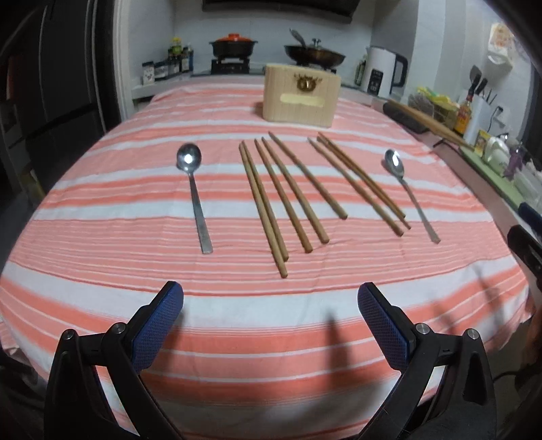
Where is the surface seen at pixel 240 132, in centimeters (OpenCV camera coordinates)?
(-5.2, -16.5, 35.2)

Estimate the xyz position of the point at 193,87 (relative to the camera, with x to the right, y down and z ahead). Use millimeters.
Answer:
(-282, -508, 621)

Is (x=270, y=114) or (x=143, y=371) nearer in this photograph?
(x=143, y=371)

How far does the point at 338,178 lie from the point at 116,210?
0.930 ft

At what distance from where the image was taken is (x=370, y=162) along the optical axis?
319mm

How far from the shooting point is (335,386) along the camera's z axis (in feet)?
0.315

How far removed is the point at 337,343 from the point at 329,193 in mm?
171

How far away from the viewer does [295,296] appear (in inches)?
5.78

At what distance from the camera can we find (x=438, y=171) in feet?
1.139

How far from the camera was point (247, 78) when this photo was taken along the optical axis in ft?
2.117

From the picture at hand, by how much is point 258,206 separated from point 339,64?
1.043 metres

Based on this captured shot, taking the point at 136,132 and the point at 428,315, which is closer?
the point at 428,315

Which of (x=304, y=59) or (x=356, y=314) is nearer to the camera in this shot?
(x=356, y=314)

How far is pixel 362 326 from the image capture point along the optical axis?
0.128 m

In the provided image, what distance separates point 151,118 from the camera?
1.389 ft

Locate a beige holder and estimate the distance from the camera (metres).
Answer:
(300, 96), 0.371 metres

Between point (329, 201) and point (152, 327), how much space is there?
20.7cm

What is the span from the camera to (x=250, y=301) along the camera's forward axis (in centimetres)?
14.2
